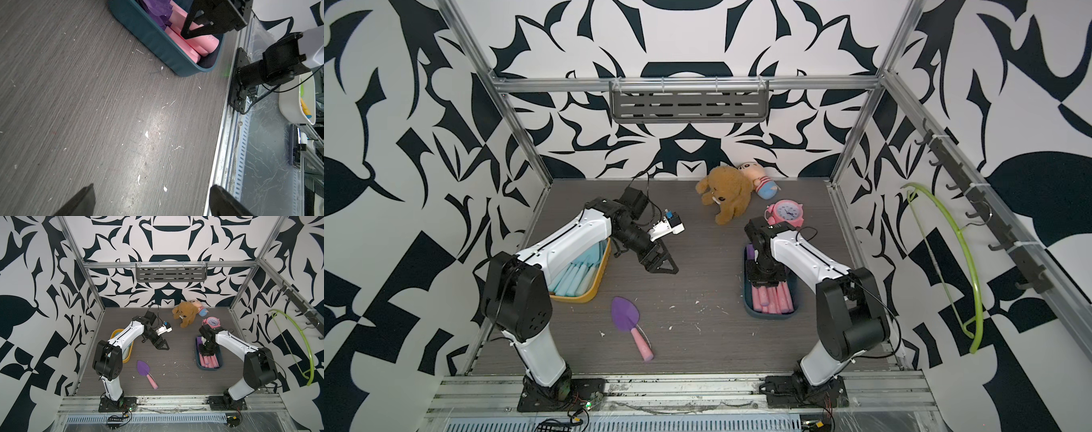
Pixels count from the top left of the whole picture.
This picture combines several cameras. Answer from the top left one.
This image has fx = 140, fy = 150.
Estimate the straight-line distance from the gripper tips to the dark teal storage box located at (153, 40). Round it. 23 cm
